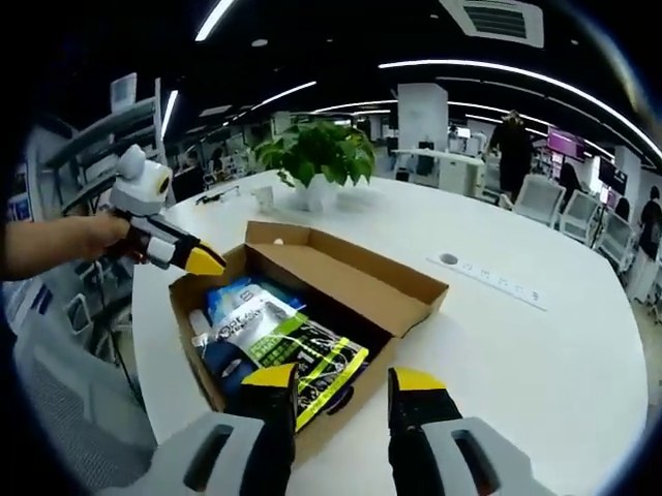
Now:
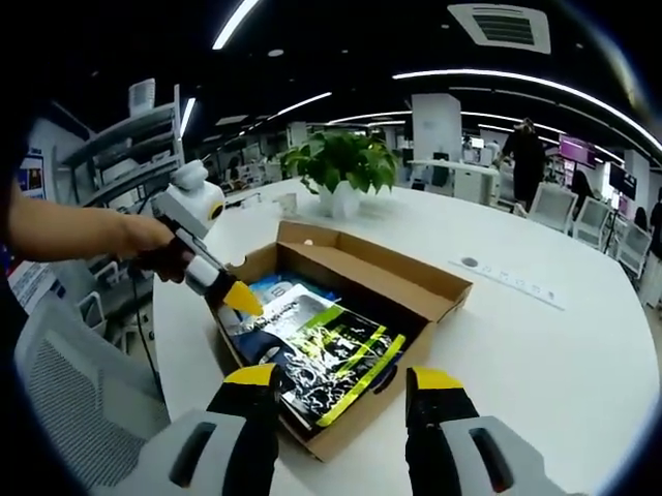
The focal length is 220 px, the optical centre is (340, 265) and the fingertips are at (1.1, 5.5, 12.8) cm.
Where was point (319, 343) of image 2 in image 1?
[280, 356]
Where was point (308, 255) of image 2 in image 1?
[273, 259]
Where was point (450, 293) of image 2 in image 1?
[425, 297]
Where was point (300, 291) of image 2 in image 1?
[265, 298]
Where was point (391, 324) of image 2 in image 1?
[353, 337]
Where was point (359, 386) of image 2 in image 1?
[318, 403]
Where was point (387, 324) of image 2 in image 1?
[349, 337]
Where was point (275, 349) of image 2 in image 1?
[237, 361]
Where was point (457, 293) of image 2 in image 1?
[432, 298]
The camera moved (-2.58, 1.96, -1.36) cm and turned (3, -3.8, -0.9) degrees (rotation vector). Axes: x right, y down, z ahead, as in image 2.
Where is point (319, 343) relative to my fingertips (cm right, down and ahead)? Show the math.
Match in image 1: (280, 356)
Lens distortion: too large to triangulate
Depth ≈ 20.0 cm
Right of the camera ≈ -2.0 cm
Down from the camera ≈ 7.5 cm
From the fingertips = (right, down, depth) - fingertips = (-2.0, 7.5, 20.0) - (1.1, 5.5, 12.8) = (-3.1, 2.0, 7.2) cm
Between the fingers? no
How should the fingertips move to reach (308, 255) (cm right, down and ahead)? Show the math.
Match in image 1: (273, 259)
Lens distortion: too large to triangulate
Depth ≈ 32.6 cm
Right of the camera = (x - centre x) · depth / focal length = (308 - 340) · 32.6 / 220 = -4.7 cm
Down from the camera = (y - centre y) · depth / focal length = (255 - 265) · 32.6 / 220 = -1.5 cm
From the fingertips = (right, down, depth) - fingertips = (-4.7, -1.5, 32.6) - (1.1, 5.5, 12.8) = (-5.8, -7.0, 19.8) cm
Between the fingers? no
